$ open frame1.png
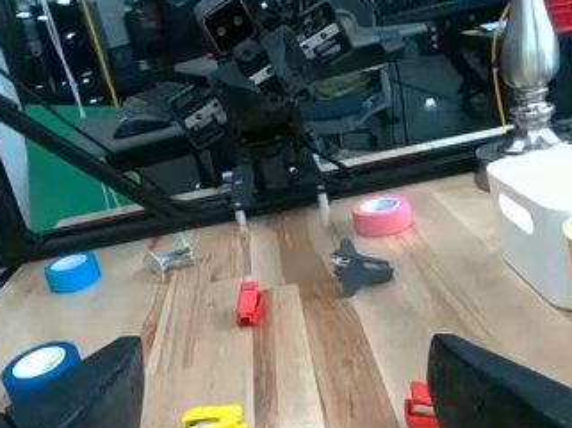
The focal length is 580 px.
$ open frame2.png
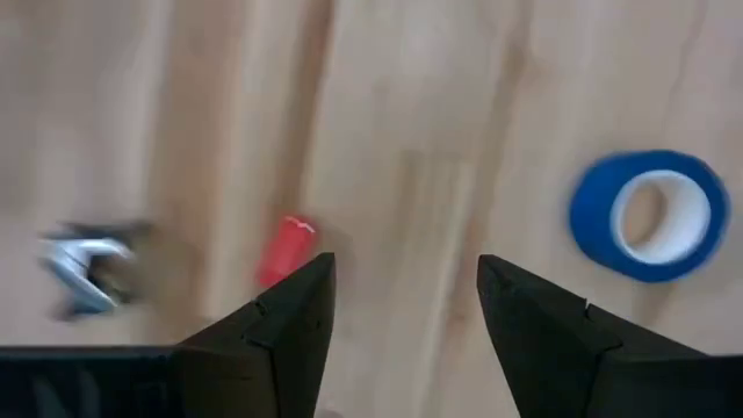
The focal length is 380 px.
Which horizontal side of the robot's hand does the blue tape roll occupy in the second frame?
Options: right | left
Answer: right
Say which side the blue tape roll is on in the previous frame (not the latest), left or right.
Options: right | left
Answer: left
